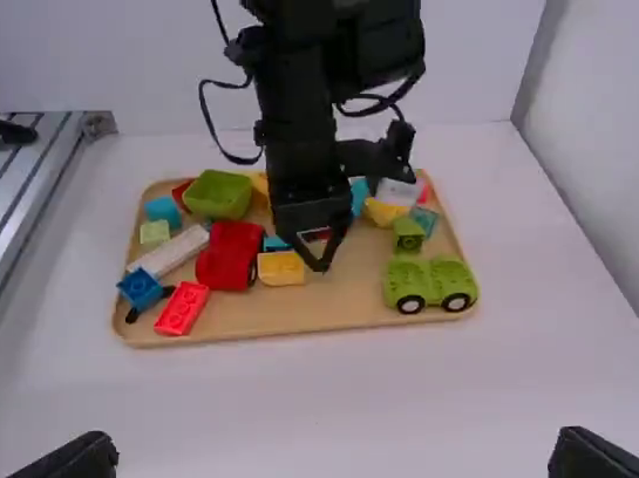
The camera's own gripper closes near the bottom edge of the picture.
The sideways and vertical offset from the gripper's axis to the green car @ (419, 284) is 8.5 centimetres to the right and 13.1 centimetres down.
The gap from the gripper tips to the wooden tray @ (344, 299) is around 39.8 centimetres.
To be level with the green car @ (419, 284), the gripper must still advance 35.5 centimetres.
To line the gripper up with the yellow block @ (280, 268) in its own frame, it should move 5.8 centimetres to the left and 12.3 centimetres down.
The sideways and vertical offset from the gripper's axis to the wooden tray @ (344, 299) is 0.9 centimetres to the right and 15.4 centimetres down.
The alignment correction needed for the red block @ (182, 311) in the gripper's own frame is 15.4 centimetres to the left and 15.2 centimetres down.
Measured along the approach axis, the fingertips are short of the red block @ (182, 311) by 33.5 centimetres.
